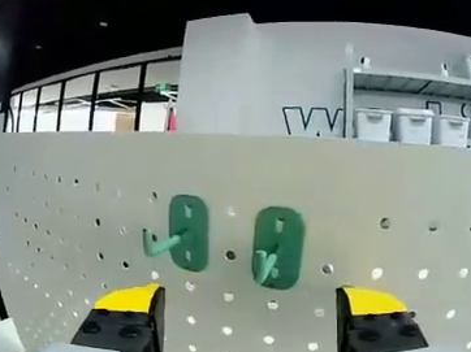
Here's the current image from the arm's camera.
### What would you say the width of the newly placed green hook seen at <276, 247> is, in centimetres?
2.5

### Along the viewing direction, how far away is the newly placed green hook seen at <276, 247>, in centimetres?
13.4

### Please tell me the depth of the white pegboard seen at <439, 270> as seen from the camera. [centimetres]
10.8

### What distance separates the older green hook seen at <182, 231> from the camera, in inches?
5.9

